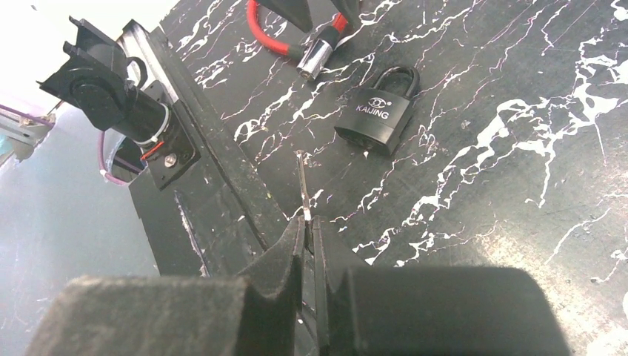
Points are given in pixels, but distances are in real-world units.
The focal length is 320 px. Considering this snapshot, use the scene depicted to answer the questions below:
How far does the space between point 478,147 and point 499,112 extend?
34mm

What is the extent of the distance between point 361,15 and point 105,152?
0.425 m

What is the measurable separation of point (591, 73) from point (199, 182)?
0.385 m

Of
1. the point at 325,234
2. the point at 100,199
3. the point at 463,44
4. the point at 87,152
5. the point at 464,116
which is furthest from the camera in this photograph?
the point at 87,152

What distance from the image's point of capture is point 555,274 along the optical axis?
20.6cm

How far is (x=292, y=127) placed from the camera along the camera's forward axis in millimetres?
350

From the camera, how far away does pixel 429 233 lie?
0.249 m

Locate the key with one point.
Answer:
(304, 182)

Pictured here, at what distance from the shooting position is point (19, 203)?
0.559 meters

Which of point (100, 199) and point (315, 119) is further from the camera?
point (100, 199)

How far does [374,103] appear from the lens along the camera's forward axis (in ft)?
0.929

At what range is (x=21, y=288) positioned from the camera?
463 mm

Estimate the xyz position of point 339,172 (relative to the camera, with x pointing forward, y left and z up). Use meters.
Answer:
(0.304, -0.024, 0.008)

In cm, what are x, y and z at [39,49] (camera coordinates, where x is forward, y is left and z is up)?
(30.1, 26.0, 12.5)

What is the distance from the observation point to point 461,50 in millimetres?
295

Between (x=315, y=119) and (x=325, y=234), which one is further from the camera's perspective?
(x=315, y=119)

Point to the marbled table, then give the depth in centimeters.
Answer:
(518, 185), 23.4 centimeters

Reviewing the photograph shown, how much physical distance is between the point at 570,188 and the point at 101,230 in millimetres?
511

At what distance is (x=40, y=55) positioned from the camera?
305 millimetres
